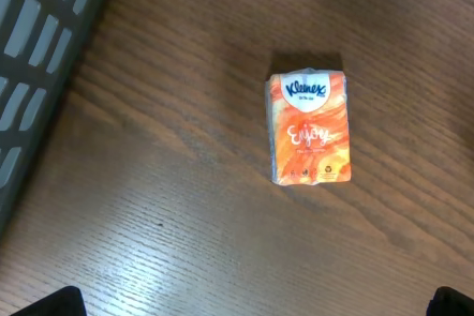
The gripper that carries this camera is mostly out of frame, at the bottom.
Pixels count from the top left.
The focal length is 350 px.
**Question:** In the image, to point at the crinkled packet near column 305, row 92, up or down for the end effector?
A: down
B: up
**Answer:** B: up

**Question:** how much left or right till im lined up with the crinkled packet
A: left: 3.4 cm
B: right: 3.4 cm
**Answer:** B: right: 3.4 cm

**Question:** What forward advance puts the fingertips level with the crinkled packet?
A: 29.7 cm
B: 16.4 cm
**Answer:** B: 16.4 cm

